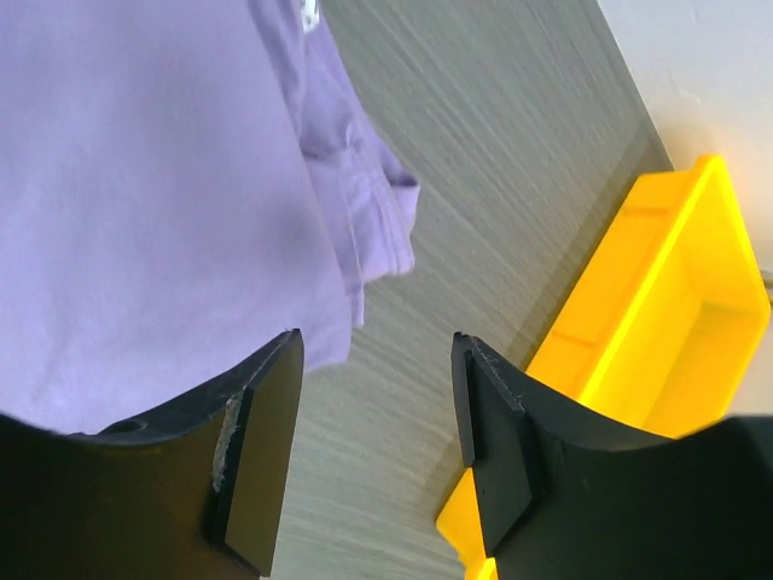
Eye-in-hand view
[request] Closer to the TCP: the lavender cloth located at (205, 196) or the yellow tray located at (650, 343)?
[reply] the lavender cloth
